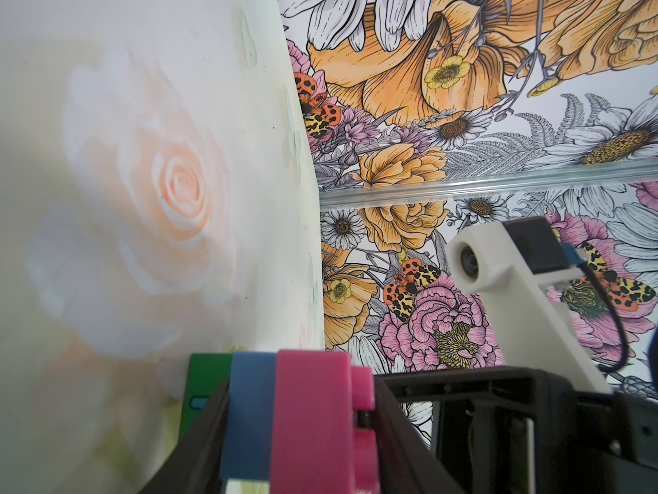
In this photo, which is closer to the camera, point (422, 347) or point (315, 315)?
point (315, 315)

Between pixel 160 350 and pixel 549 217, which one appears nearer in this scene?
pixel 160 350

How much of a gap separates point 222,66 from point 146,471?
0.171m

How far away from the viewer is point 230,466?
60mm

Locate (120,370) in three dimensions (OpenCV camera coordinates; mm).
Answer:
(-55, 30, 68)

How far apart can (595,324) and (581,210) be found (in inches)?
10.53

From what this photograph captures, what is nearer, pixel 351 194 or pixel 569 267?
pixel 569 267

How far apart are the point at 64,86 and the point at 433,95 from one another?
555 mm

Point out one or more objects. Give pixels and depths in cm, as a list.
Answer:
- light-blue bar [250,406]: 7.5 cm
- dark-green brick [207,376]: 9.7 cm
- pink brick [314,419]: 6.4 cm

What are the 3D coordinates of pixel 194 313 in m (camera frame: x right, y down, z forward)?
(-0.053, 0.025, 0.105)

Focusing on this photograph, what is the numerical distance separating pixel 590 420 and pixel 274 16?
15.33 inches

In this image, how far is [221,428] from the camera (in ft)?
0.223

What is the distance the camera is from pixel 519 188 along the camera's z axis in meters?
0.792

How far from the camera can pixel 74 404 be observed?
2.20 inches

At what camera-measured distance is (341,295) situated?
2.365 feet

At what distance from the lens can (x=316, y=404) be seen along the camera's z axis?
0.065 m

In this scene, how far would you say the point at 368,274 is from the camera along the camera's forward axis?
0.738 m

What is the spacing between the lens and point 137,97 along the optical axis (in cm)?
7.9
